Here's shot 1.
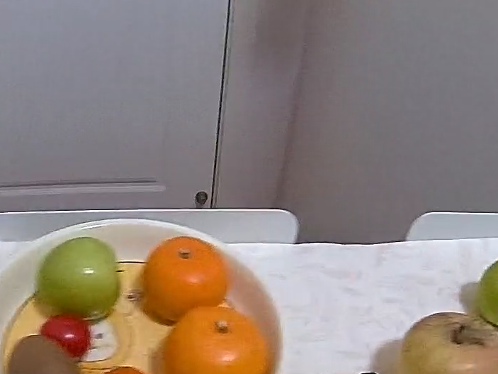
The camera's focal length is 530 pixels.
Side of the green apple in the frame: left.
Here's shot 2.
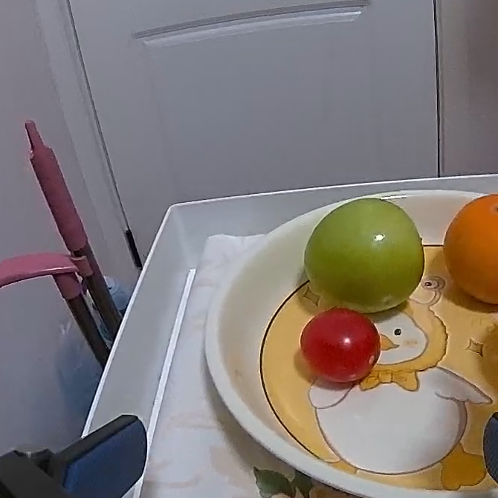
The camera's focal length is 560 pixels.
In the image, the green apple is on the right.
